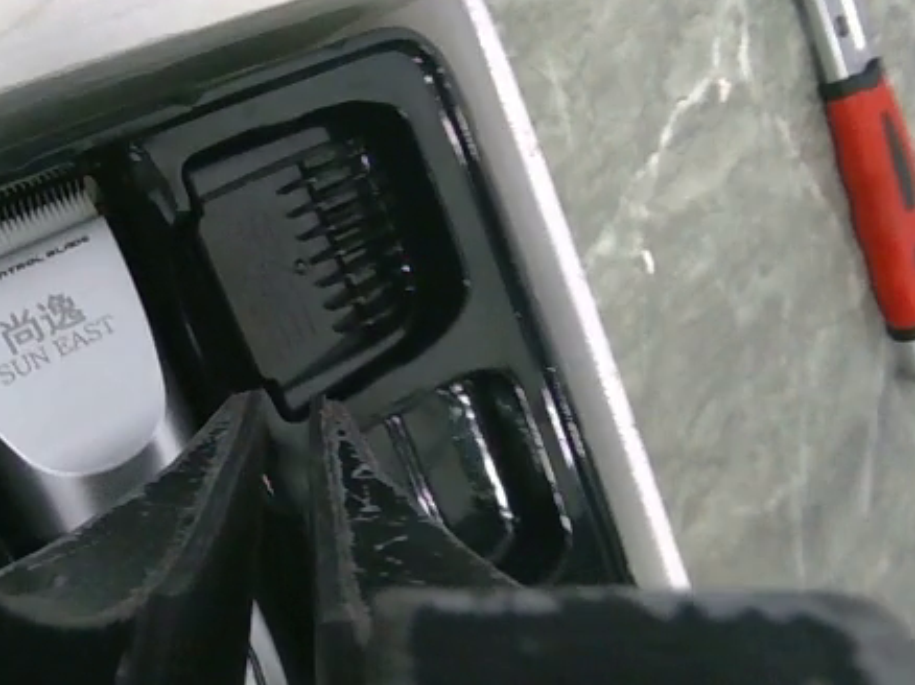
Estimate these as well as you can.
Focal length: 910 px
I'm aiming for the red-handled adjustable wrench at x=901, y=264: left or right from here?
Right!
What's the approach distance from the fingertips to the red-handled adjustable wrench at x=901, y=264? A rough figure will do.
About 0.16 m.
